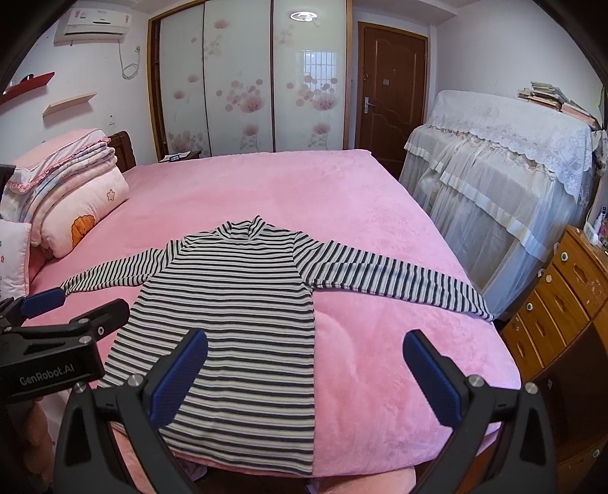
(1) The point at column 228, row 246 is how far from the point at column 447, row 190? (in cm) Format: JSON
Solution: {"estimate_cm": 127.2}
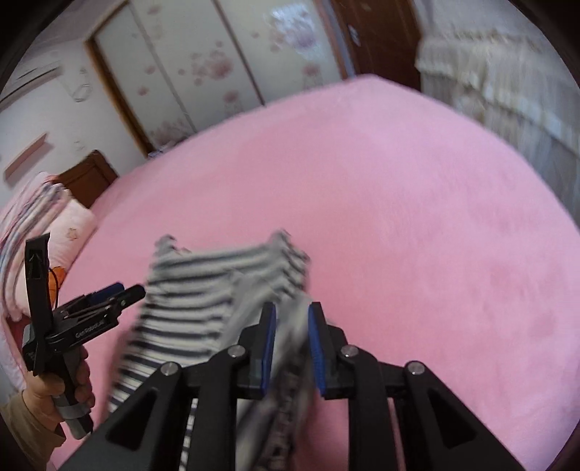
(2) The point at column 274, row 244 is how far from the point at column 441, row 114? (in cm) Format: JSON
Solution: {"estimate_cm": 48.4}
